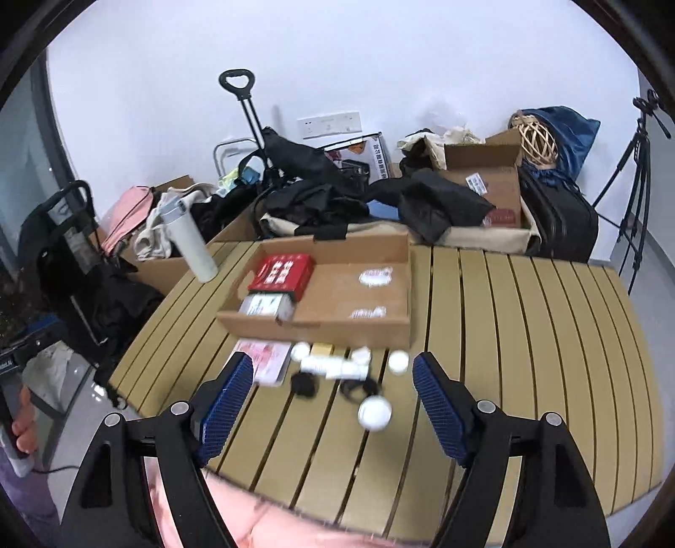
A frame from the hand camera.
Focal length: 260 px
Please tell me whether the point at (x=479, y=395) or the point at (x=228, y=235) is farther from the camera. I think the point at (x=228, y=235).
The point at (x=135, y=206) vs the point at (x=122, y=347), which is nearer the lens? the point at (x=122, y=347)
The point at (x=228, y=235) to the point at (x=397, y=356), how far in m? 0.673m
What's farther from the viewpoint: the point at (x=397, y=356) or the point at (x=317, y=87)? I'd go with the point at (x=317, y=87).
